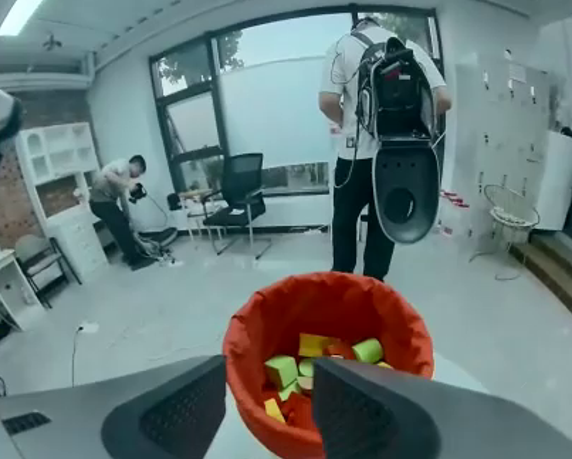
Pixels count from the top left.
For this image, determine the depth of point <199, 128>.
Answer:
250.9 centimetres.
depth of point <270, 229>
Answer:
257.3 centimetres.
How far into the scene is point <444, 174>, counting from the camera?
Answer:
204.1 centimetres.
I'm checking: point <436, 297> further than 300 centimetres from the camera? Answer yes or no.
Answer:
No.
